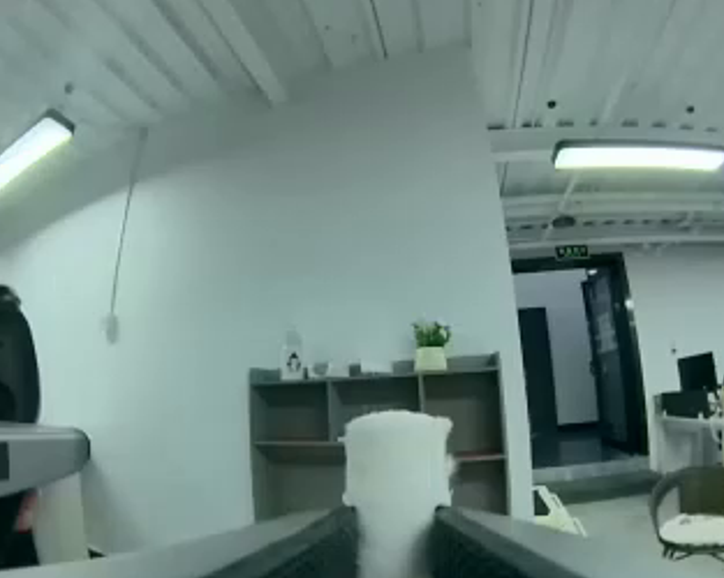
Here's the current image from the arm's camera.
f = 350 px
Question: Can you tell me whether the spot at (362,456) or the spot at (114,461) is closer to the camera?
A) the spot at (114,461)
B) the spot at (362,456)
Answer: B

Question: From where this photo was taken, how far away is the spot at (512,389)?
A) 1.07 m
B) 2.15 m
C) 1.52 m
Answer: A

Question: What distance is the spot at (530,230) from the camera at?
A) 2.17 m
B) 3.45 m
Answer: B

Question: Let me check the distance from the spot at (512,389) to the spot at (530,230).
A) 2.86 m
B) 1.96 m
Answer: A

Question: I want to know how far the spot at (417,213) is from the camera.
A) 2.56 m
B) 1.35 m
Answer: B

